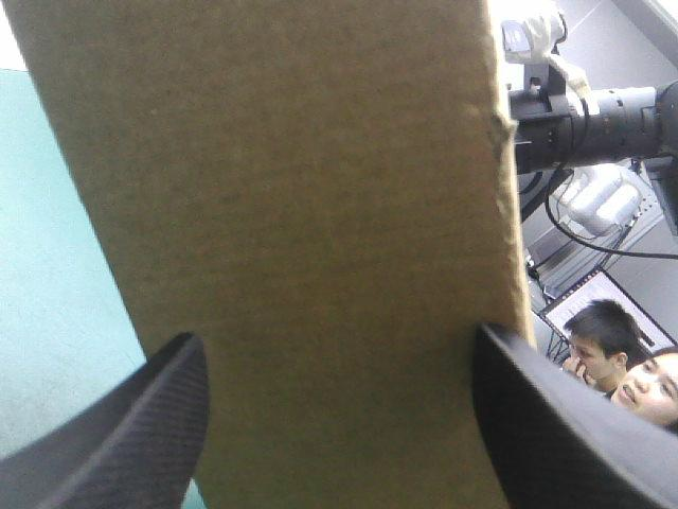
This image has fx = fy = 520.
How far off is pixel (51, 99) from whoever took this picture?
Maybe 118 millimeters.

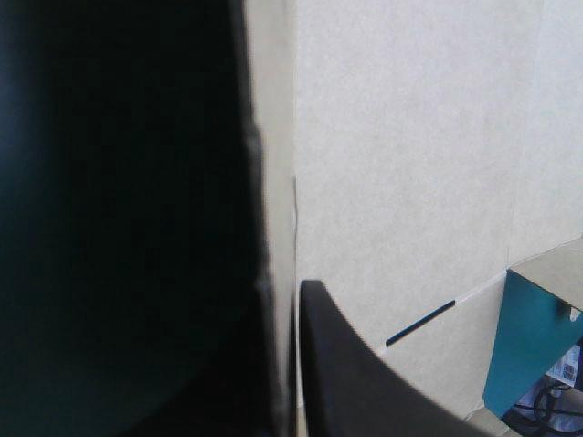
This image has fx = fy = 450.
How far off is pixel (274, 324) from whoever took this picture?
Maybe 95 millimeters.

